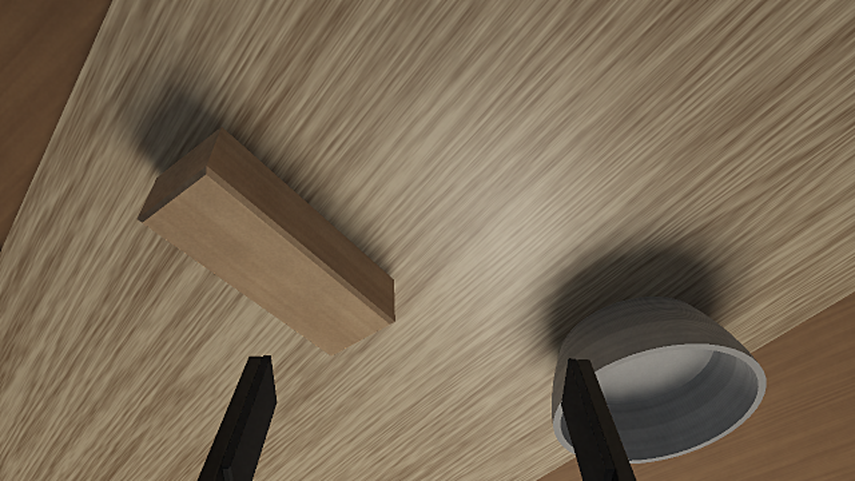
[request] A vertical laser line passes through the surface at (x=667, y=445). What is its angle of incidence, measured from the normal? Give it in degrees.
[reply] approx. 82 degrees
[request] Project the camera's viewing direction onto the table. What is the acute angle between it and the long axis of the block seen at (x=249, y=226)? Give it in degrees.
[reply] approx. 32 degrees
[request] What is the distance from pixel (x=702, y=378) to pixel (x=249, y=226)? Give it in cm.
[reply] approx. 18.9 cm
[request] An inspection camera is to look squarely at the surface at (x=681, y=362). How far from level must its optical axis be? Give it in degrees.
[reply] approx. 90 degrees
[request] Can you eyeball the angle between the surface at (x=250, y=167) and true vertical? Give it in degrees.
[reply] approx. 0 degrees
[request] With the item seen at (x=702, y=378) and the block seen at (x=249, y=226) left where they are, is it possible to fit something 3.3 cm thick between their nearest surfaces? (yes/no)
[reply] yes
